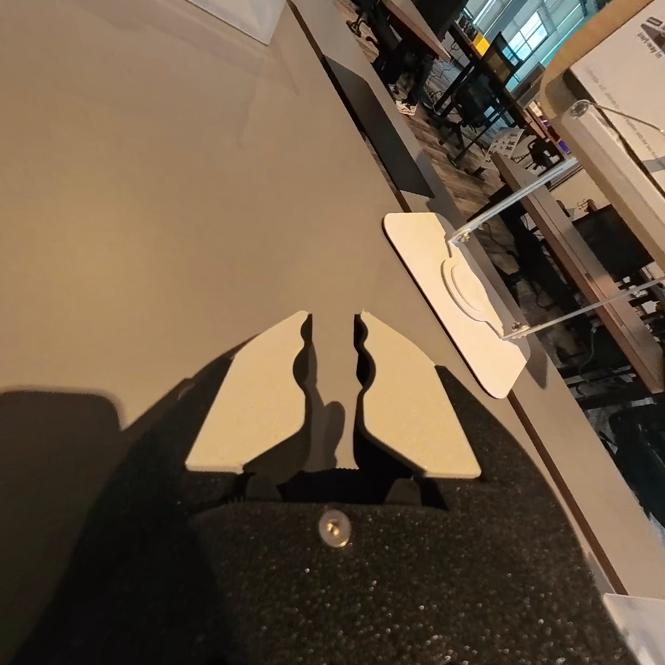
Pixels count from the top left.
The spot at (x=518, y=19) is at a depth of 472.3 cm.
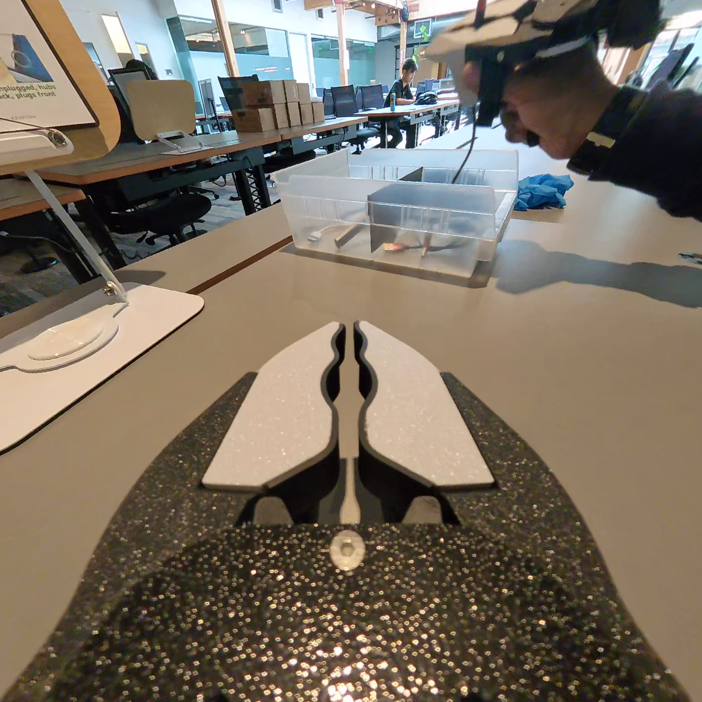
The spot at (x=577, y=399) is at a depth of 21.6 cm.
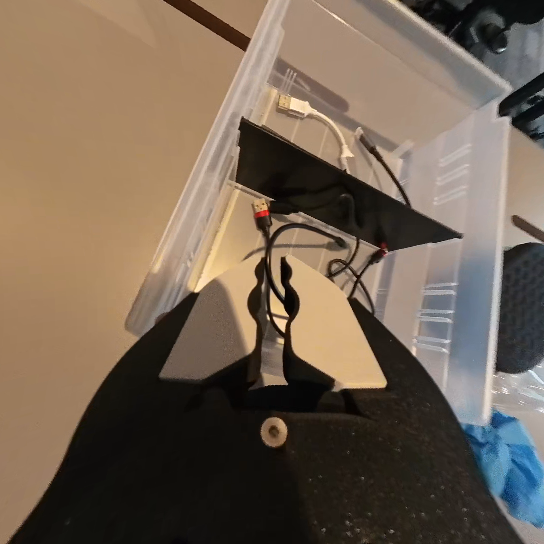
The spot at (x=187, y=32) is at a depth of 23.5 cm.
